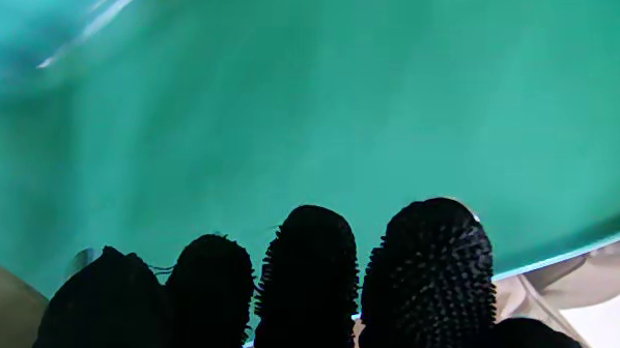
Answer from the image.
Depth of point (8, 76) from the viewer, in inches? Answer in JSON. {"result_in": 9.4}
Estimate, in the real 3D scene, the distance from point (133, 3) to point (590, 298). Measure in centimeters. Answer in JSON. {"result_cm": 35.2}
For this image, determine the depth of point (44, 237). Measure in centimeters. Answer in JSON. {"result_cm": 22.3}
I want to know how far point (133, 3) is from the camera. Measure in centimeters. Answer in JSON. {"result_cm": 22.6}
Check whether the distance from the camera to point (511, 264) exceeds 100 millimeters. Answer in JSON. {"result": true}
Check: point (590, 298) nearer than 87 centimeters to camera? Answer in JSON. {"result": true}
